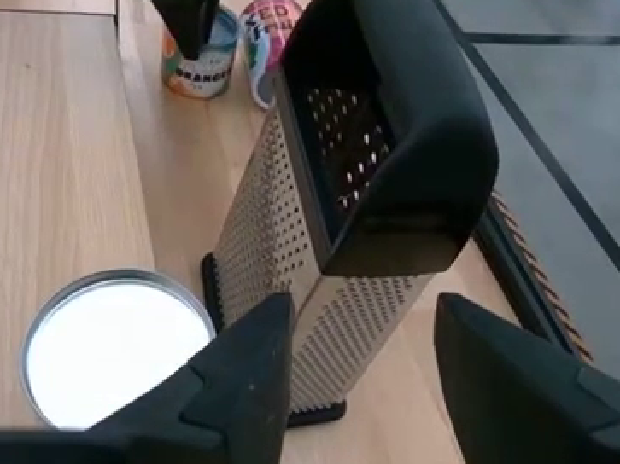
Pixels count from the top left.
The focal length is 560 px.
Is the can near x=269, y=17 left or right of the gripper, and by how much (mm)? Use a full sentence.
Compared with the fingertips, the can near x=269, y=17 sits off to the side by 47 mm to the left.

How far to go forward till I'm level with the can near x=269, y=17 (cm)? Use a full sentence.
The fingertips would come level with the can near x=269, y=17 after a forward move of 41.6 cm.

